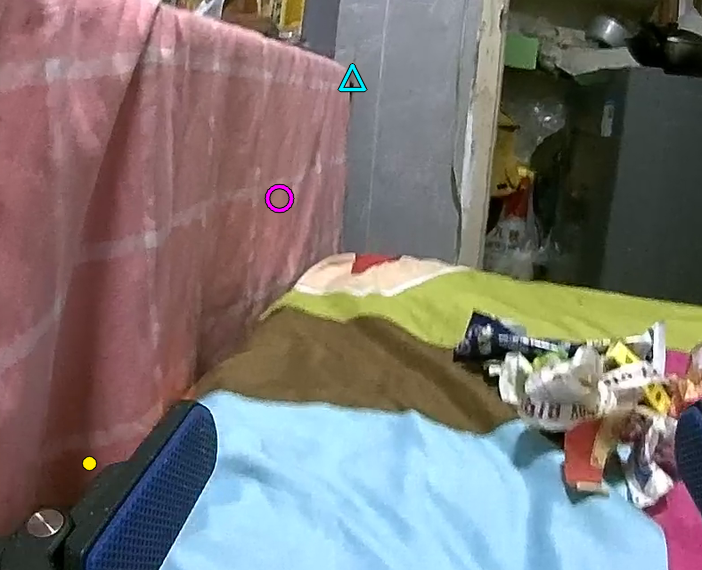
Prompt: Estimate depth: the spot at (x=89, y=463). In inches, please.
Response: ~11.4 inches.

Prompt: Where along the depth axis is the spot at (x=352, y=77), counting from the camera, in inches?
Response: ~34.8 inches.

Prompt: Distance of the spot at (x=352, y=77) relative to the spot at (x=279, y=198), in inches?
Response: ~16.8 inches.

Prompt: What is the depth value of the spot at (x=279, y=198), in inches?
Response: ~21.9 inches.

